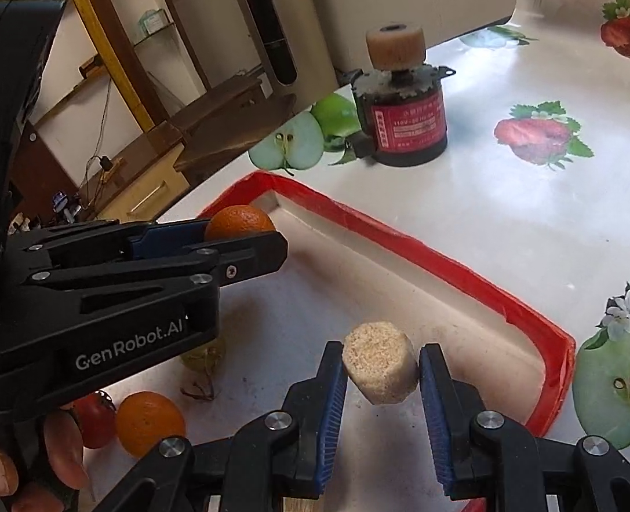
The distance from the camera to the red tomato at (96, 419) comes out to 156 millimeters.
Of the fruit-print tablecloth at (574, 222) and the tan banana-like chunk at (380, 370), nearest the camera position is the tan banana-like chunk.
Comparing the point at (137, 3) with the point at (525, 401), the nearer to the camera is the point at (525, 401).
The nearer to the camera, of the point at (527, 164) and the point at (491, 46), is the point at (527, 164).
